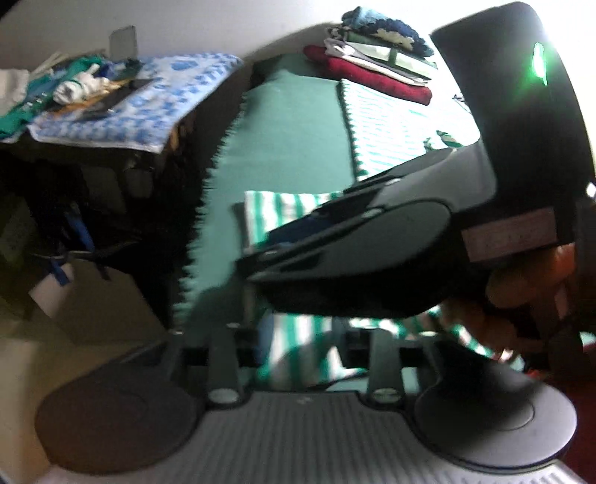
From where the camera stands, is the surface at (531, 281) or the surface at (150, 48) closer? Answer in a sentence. From the camera's viewpoint, the closer of the surface at (531, 281) and the surface at (150, 48) is the surface at (531, 281).
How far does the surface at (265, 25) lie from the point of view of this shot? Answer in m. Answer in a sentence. The surface at (265, 25) has a depth from the camera of 0.564 m.
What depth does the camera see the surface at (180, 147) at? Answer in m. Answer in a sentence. The picture puts the surface at (180, 147) at a depth of 0.607 m.
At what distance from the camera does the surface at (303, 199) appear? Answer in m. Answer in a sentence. From where the picture was taken, the surface at (303, 199) is about 0.252 m away.
